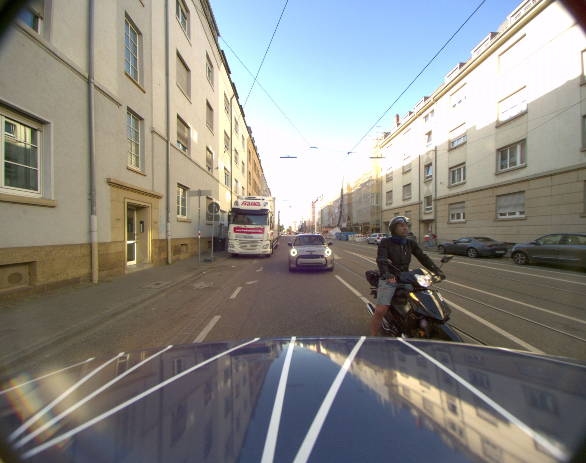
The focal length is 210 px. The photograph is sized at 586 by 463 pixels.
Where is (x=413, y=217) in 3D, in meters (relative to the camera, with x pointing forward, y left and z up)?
(23.72, -13.70, 1.89)

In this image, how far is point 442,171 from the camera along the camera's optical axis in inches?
759

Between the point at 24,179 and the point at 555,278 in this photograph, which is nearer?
the point at 24,179

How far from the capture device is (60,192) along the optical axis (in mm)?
4828

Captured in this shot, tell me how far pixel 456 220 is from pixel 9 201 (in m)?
24.5

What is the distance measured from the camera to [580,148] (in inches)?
405

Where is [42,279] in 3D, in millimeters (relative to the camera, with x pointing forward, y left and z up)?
(4431, 5422, -976)

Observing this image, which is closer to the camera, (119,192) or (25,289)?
(25,289)

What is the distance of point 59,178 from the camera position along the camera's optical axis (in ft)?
15.8

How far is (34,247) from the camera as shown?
432cm

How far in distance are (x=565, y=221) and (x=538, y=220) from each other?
47.2 inches

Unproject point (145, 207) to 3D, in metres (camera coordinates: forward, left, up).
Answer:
(7.73, 5.59, 0.98)

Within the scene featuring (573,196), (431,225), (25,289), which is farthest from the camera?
(431,225)

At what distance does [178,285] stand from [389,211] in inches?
1136

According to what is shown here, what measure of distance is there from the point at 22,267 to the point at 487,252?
17.7 m

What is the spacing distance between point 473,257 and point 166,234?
1651 cm

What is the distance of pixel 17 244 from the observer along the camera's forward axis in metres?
4.06

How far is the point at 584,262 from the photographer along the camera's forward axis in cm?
757

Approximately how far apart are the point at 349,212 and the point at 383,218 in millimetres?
15231

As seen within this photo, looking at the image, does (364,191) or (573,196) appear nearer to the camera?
(573,196)

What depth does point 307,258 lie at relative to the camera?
23.9 feet

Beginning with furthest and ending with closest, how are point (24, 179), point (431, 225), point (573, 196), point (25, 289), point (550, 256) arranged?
1. point (431, 225)
2. point (573, 196)
3. point (550, 256)
4. point (24, 179)
5. point (25, 289)

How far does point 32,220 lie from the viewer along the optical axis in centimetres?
430
